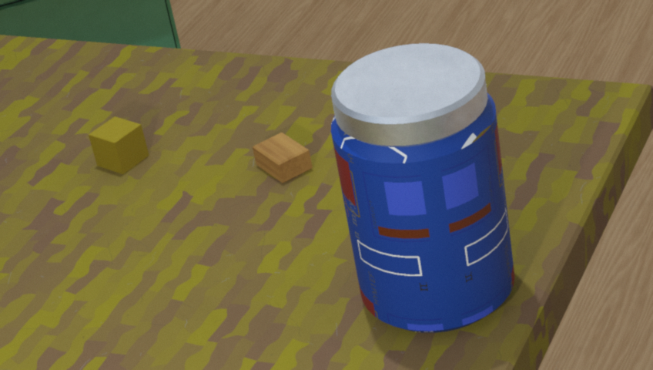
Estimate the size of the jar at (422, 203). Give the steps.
Physical size ≈ 13.3 cm
Opposite edges: (404, 44), (437, 332)
Apparent size = sqrt((437 - 404)^2 + (332 - 44)^2) = 290 px
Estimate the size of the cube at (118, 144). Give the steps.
Physical size ≈ 3.3 cm
Opposite edges: (111, 119), (126, 171)
Apparent size = sqrt((126 - 111)^2 + (171 - 119)^2) = 54 px
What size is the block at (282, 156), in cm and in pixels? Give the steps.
Physical size ≈ 2.7 cm
Opposite edges: (261, 167), (303, 146)
Apparent size = sqrt((303 - 261)^2 + (167 - 146)^2) = 47 px
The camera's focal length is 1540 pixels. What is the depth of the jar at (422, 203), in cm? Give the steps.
Distance from the camera = focal length * physical size / apparent size = 1540 * 13.3 / 290 = 70.6 cm
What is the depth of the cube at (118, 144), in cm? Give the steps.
Distance from the camera = focal length * physical size / apparent size = 1540 * 3.3 / 54 = 94.1 cm
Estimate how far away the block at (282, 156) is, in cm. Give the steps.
Distance from the camera = focal length * physical size / apparent size = 1540 * 2.7 / 47 = 88.5 cm
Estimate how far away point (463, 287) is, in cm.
70.1
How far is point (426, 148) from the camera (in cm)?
66.3
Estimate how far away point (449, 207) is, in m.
0.676
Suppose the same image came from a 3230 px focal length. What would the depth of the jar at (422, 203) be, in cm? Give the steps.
Distance from the camera = focal length * physical size / apparent size = 3230 * 13.3 / 290 = 148.1 cm
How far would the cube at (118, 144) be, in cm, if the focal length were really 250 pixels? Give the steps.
Distance from the camera = focal length * physical size / apparent size = 250 * 3.3 / 54 = 15.3 cm
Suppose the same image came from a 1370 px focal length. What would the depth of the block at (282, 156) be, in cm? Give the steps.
Distance from the camera = focal length * physical size / apparent size = 1370 * 2.7 / 47 = 78.7 cm
